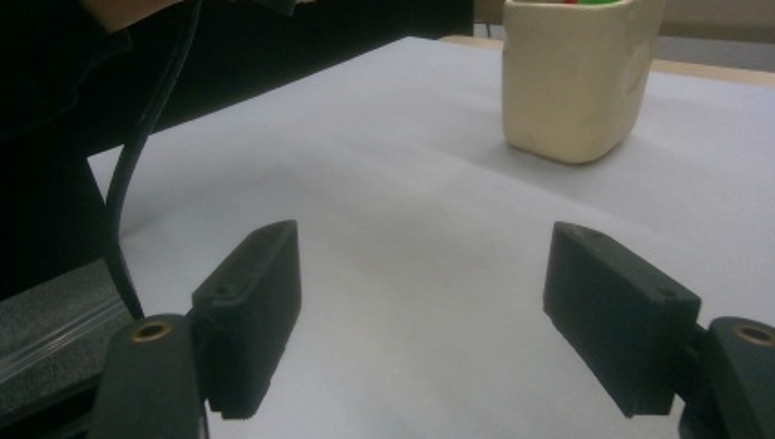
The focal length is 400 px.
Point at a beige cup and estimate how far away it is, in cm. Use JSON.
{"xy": [580, 46], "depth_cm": 24.3}
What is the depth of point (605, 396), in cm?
16.6
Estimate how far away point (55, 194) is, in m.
1.300
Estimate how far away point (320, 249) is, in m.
0.269
